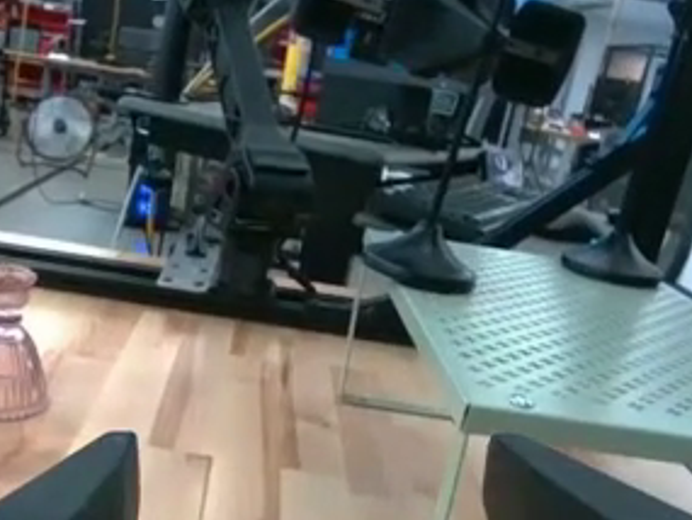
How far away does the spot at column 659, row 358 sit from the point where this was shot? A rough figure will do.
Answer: It's 16 inches away.
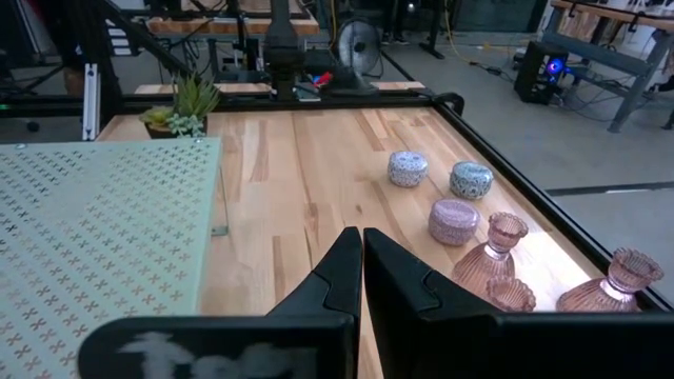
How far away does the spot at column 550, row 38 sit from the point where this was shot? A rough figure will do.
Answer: It's 128 inches away.
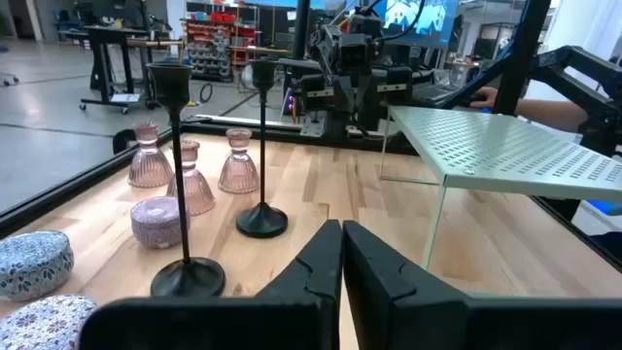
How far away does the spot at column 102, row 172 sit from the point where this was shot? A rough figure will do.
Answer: It's 19 inches away.
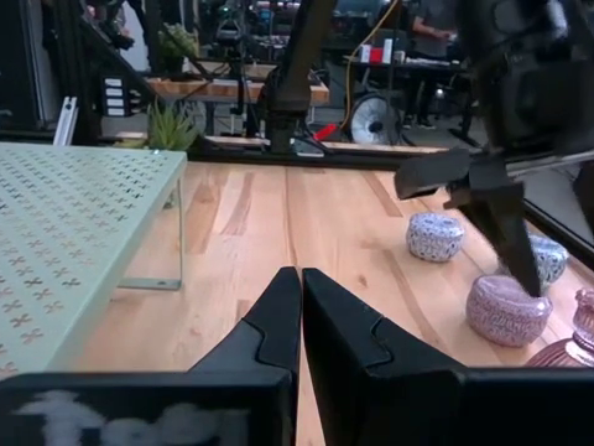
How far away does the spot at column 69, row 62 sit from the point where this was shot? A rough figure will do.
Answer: It's 26 inches away.
